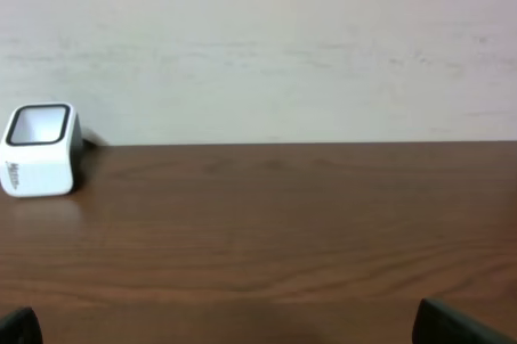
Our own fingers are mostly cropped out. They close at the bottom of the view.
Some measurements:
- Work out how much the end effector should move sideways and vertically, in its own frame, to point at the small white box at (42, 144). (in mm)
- left 221 millimeters, down 50 millimeters
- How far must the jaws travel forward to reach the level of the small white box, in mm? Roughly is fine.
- 370 millimeters
